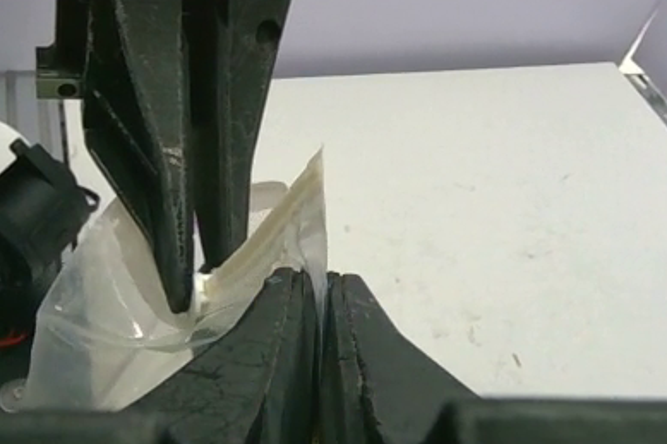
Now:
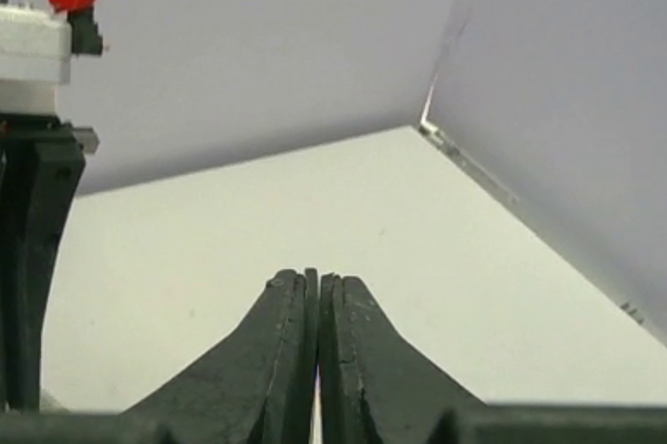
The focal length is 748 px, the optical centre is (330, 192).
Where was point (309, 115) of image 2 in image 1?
[505, 33]
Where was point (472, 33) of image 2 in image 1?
out of view
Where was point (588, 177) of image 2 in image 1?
out of view
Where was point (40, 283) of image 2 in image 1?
moved
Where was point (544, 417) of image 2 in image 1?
on the gripper
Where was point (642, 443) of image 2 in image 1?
on the gripper
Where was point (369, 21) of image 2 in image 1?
out of view
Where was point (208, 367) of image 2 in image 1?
on the gripper
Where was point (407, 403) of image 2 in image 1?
on the gripper
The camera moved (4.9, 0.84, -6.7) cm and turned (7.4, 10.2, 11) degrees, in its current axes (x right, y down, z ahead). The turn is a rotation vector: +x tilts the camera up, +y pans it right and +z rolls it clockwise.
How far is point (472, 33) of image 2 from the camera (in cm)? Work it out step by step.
Match in image 1: out of view, so can't triangulate
Depth ~ 103.9 cm
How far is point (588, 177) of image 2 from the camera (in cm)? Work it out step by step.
Match in image 1: out of view, so can't triangulate
Depth ~ 92.2 cm
